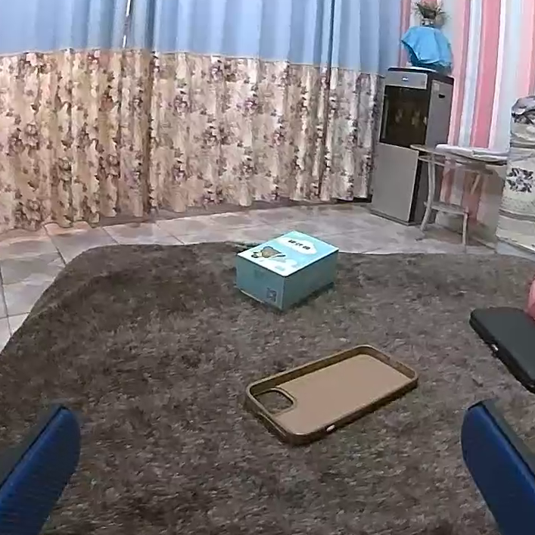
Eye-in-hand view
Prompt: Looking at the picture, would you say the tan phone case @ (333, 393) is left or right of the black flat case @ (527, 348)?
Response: left

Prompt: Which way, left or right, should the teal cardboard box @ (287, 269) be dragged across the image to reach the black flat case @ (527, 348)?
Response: right

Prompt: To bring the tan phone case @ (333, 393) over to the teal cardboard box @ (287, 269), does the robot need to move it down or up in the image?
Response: up

